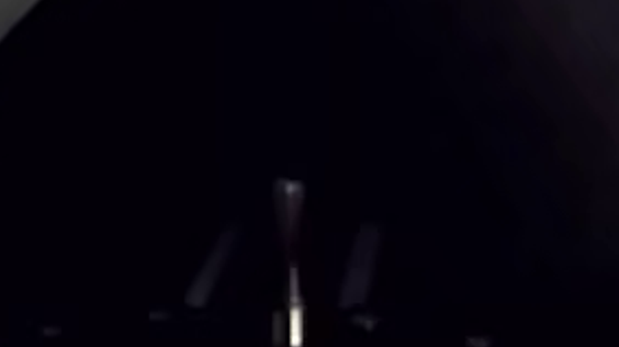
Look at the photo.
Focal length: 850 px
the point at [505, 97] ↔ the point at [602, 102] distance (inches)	0.8
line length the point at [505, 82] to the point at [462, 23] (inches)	0.6
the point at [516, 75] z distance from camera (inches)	6.4
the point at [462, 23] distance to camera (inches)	6.3
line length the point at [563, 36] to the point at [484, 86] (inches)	0.7
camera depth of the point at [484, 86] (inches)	6.5
